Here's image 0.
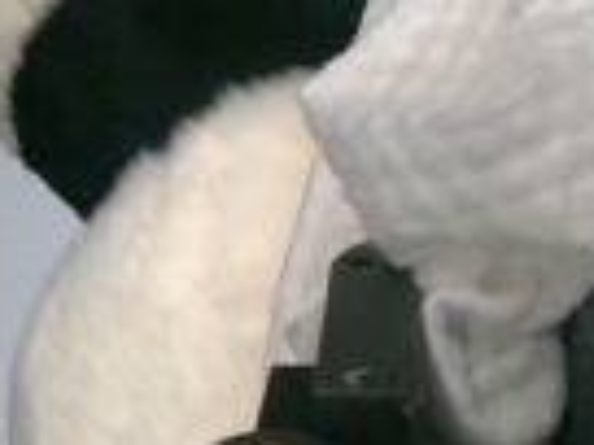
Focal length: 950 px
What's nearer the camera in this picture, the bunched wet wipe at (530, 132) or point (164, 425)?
The bunched wet wipe at (530, 132).

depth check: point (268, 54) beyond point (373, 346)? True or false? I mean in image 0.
True.

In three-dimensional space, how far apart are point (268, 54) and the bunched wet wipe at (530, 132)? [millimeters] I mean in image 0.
Roughly 62 millimeters.

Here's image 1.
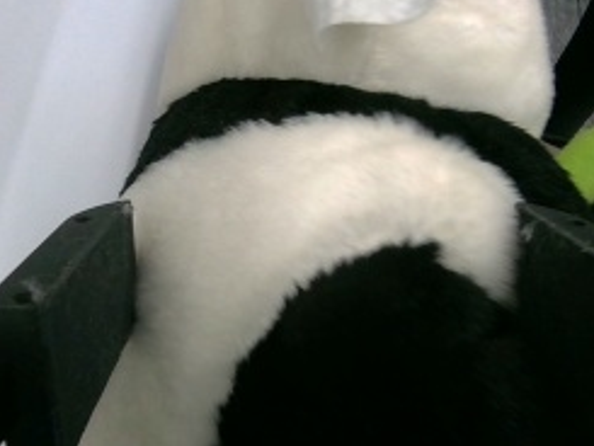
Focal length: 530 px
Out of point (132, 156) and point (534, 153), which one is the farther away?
Point (132, 156).

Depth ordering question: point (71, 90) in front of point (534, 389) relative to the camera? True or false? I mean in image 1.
False.

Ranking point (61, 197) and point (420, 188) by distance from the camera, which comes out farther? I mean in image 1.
Point (61, 197).

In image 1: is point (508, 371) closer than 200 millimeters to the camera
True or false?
True.

